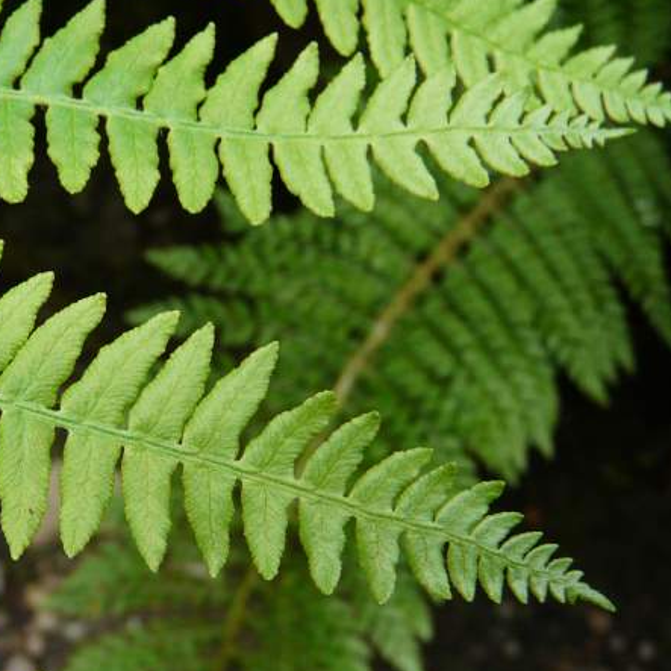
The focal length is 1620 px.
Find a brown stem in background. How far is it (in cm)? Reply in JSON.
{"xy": [421, 284], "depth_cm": 32.8}
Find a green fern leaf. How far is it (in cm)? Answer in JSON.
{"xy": [37, 414], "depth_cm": 19.8}
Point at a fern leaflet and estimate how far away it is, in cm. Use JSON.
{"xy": [127, 109], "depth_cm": 20.9}
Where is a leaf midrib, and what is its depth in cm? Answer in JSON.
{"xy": [143, 441], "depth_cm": 19.8}
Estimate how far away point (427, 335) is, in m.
0.32
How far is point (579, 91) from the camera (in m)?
0.22
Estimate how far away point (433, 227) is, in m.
0.33
